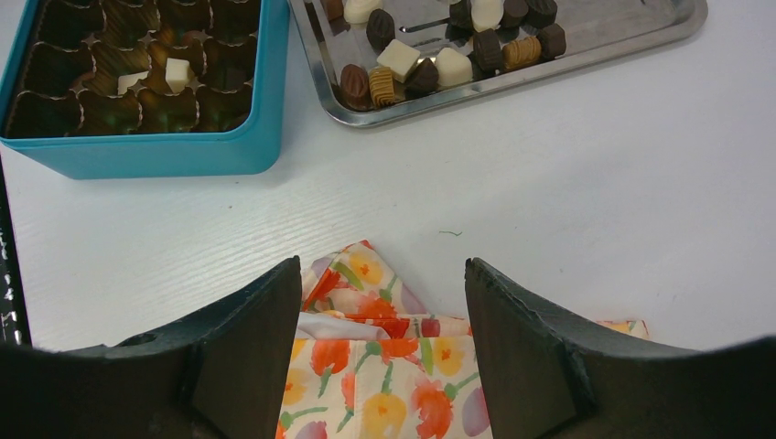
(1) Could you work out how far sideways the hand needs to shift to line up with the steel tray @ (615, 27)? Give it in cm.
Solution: 21 cm right
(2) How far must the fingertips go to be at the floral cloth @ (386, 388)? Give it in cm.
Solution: 13 cm
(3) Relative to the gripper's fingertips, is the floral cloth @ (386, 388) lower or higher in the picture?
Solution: Lower
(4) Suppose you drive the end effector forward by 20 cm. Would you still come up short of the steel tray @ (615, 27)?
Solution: Yes
